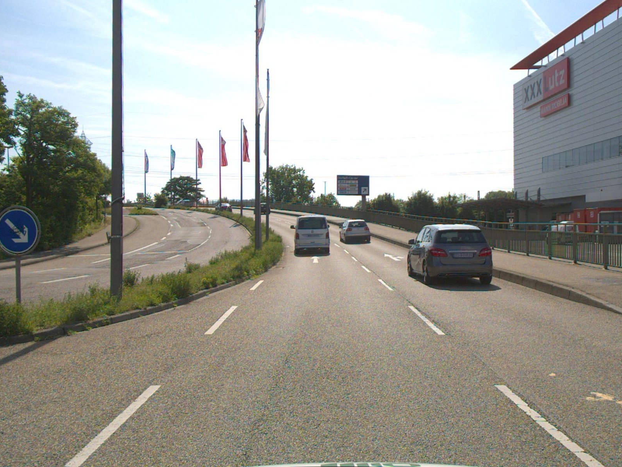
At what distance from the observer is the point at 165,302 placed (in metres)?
11.6

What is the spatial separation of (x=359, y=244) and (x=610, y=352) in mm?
28469

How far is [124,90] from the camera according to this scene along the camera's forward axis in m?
11.8

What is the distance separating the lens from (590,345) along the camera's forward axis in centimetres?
782

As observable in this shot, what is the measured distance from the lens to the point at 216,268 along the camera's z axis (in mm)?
17438

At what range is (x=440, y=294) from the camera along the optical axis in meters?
13.0

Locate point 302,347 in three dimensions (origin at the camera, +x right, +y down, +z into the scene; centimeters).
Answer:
(-10, 134, 774)

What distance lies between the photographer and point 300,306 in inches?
442

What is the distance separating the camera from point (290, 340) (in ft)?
27.1

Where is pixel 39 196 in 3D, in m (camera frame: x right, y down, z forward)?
(-18.39, -2.38, 43.44)

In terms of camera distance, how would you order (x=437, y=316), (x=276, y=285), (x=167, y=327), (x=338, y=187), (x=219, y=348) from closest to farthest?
(x=219, y=348), (x=167, y=327), (x=437, y=316), (x=276, y=285), (x=338, y=187)

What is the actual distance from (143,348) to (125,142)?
5.30 metres

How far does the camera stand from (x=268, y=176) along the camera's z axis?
43.4 metres

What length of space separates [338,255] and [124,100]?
54.6ft

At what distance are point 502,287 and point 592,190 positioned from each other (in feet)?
232

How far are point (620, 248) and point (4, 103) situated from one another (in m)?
35.1

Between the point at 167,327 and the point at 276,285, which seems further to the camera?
the point at 276,285

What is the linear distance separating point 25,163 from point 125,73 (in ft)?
114

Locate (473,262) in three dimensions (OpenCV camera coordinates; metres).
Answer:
(3.99, 0.68, 15.24)

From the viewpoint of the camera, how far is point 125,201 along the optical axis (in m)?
11.9

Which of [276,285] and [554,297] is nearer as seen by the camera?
[554,297]

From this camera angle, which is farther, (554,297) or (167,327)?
(554,297)

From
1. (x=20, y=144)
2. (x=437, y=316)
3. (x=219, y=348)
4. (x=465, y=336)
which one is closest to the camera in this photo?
(x=219, y=348)
